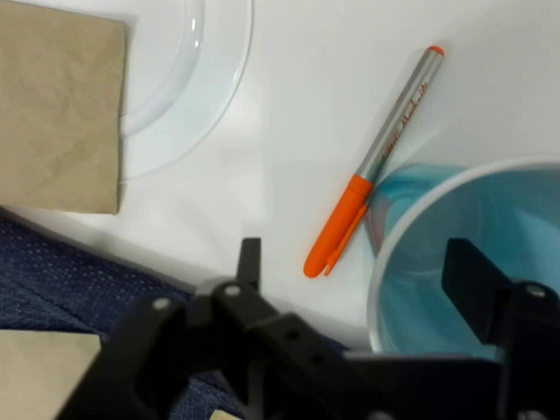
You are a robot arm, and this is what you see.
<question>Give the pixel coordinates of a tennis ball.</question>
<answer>Tennis ball not visible.</answer>
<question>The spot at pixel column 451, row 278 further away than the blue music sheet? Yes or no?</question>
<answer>Not in view.</answer>
